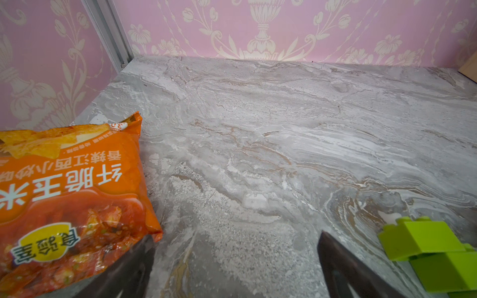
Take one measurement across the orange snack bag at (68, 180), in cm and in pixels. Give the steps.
True span ~ 13.0 cm
Opposite edges: (61, 128), (83, 278)
Span in pixels = sqrt((83 - 61)**2 + (278 - 128)**2) = 152 px
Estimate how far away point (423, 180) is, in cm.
18.5
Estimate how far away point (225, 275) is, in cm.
12.8
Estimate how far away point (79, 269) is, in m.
0.117
